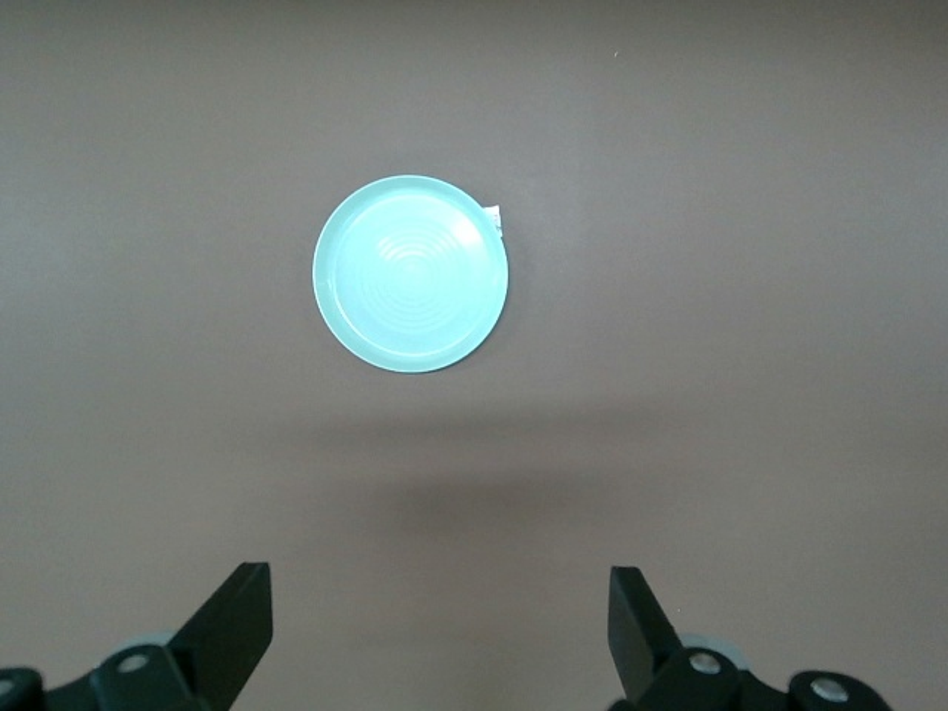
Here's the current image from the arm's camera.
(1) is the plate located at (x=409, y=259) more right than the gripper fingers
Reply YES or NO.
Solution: NO.
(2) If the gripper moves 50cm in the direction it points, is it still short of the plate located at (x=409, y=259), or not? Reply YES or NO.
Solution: NO.
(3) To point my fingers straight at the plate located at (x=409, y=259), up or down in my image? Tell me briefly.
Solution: Camera frame says up.
